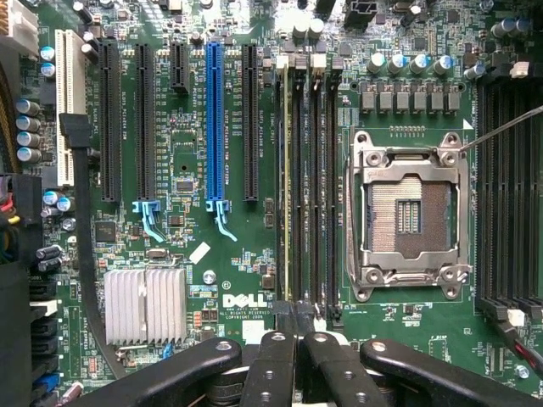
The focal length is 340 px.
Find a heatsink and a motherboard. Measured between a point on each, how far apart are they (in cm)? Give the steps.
Heatsink: pixel (146, 309), depth ~ 19.2 cm
Motherboard: pixel (328, 203), depth ~ 20.0 cm
Offset in the image plane ~ 12.3 cm
Depth offset = 20.0 - 19.2 = 0.8 cm
Straight-line distance = sqrt(offset in the image plane**2 + depth offset**2) = sqrt(12.3**2 + 0.8**2) = 12.3 cm
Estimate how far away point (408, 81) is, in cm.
20.3
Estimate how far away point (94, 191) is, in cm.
19.8
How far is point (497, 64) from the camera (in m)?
0.201
